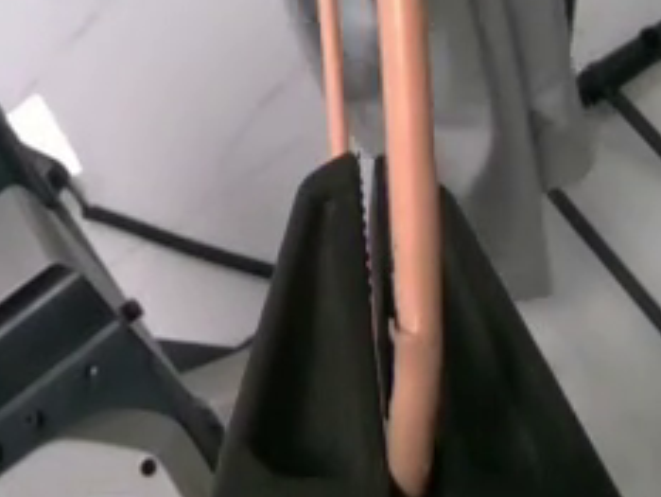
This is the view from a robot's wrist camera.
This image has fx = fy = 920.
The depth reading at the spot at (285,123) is 1.28m.
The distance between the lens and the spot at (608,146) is 1.19m.
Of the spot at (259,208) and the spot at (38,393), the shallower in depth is the spot at (38,393).
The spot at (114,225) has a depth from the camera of 1.26m.
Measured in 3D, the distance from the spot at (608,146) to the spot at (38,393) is 0.93m.
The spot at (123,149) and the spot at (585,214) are 0.64m apart.
